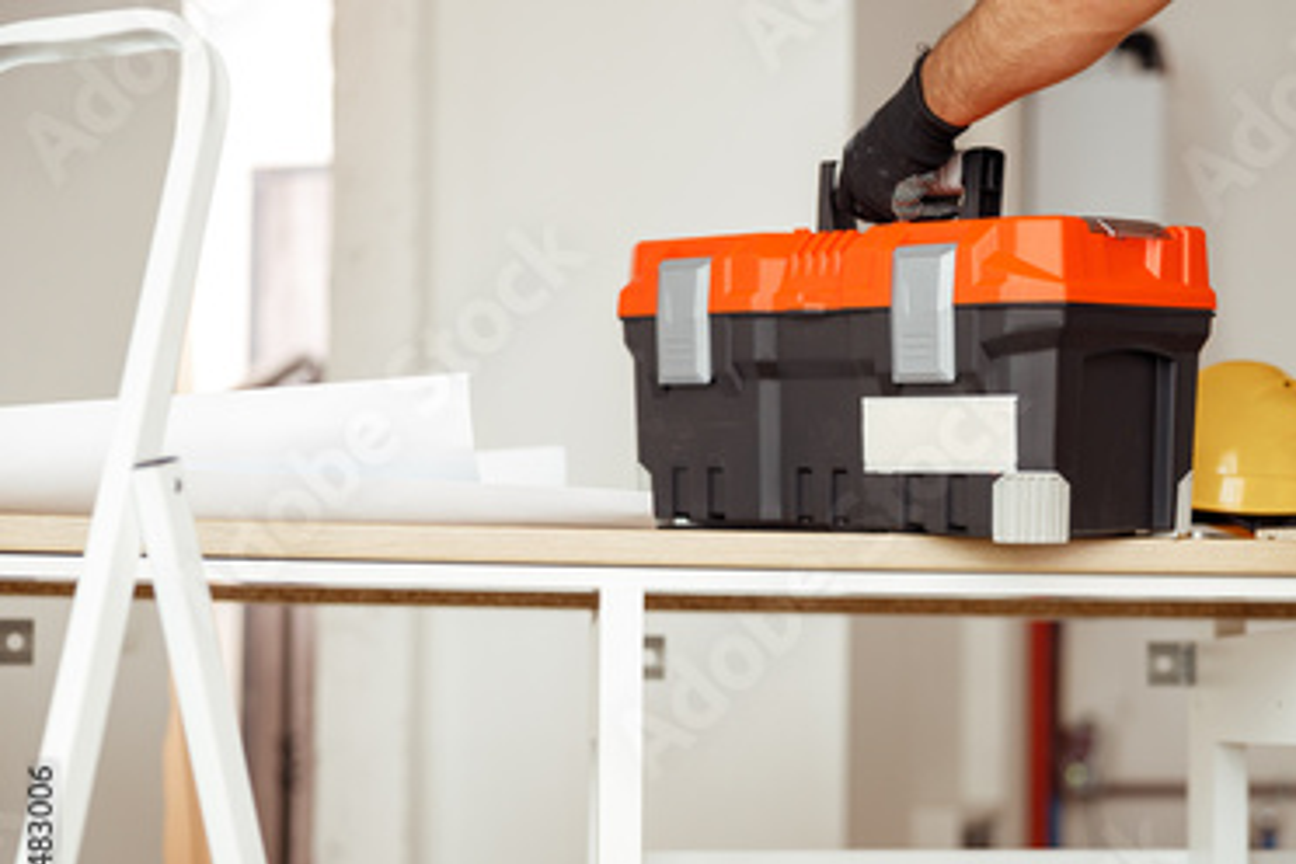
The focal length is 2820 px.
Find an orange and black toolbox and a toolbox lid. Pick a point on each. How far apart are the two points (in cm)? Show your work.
Orange and black toolbox: pixel (921, 374), depth ≈ 214.5 cm
Toolbox lid: pixel (980, 266), depth ≈ 211.5 cm
Difference in the image plane ≈ 9.0 cm
Depth difference = 214.5 - 211.5 = 3.0 cm
Total distance = √(difference in the image plane² + depth difference²) = √(9.0² + 3.0²) = 9.5 cm
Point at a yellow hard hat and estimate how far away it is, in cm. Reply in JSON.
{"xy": [1273, 447], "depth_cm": 243.9}
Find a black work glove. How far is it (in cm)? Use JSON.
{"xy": [897, 162], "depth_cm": 227.8}
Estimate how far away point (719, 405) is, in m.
2.24
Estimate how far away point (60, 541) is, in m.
2.06
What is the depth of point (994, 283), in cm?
210.6
